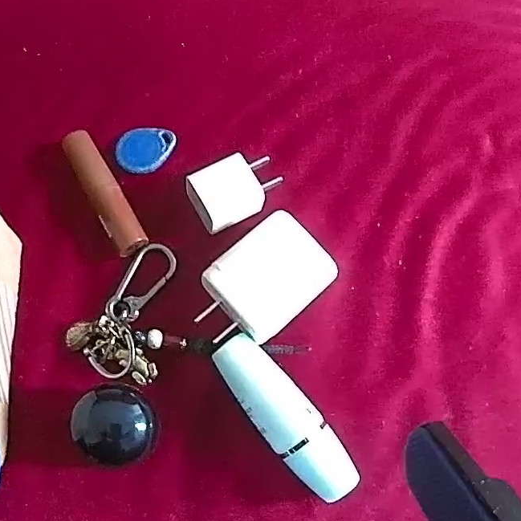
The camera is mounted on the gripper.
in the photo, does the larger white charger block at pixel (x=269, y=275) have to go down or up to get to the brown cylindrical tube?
up

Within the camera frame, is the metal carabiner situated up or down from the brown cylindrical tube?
down

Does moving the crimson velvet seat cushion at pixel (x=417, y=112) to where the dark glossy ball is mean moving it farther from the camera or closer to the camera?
closer

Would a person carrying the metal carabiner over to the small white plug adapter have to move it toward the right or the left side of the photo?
right

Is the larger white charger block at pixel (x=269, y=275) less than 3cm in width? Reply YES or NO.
NO

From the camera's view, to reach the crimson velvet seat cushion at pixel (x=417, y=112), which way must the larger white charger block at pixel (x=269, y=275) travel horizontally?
right

